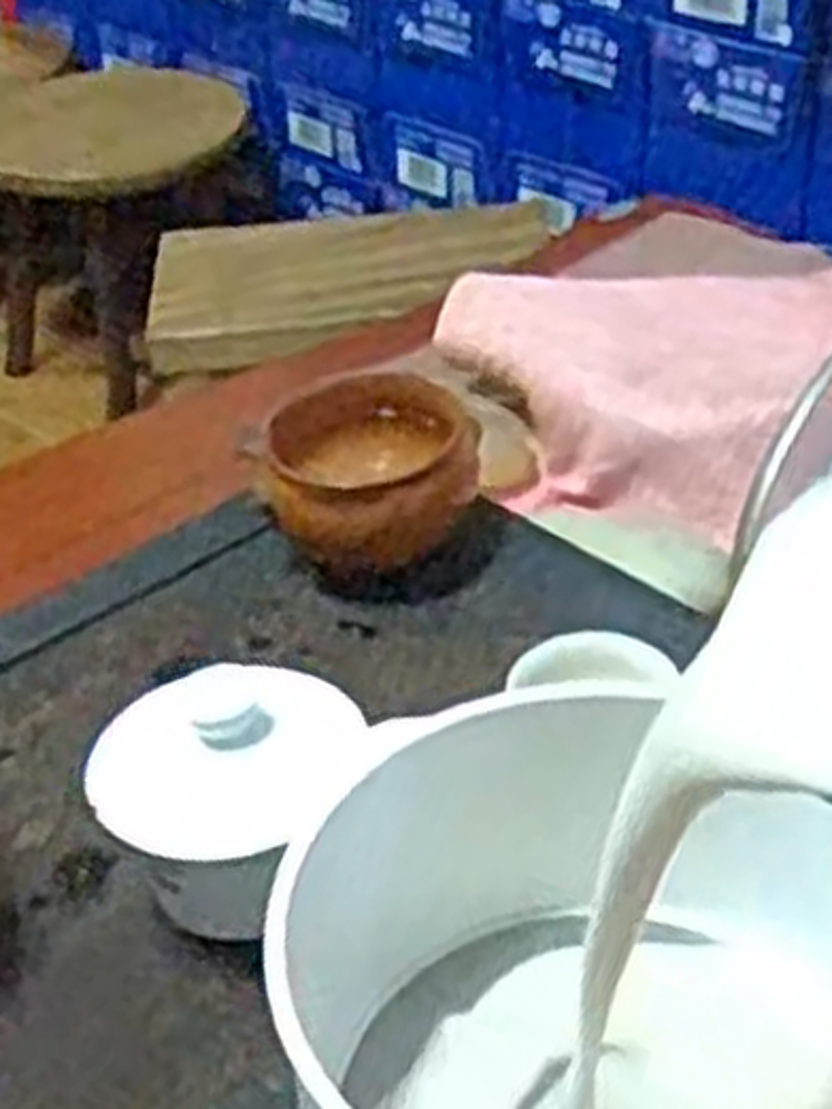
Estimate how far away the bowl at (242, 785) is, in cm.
53.6
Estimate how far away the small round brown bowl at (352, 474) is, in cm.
70.1
